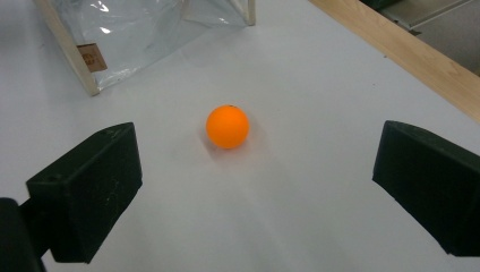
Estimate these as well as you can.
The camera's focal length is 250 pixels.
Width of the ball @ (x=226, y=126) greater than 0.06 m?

no

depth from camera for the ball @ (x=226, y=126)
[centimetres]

21.5 cm

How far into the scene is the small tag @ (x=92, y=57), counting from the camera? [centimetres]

24.5 cm

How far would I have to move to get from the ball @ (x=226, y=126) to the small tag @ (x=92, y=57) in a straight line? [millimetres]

157 mm

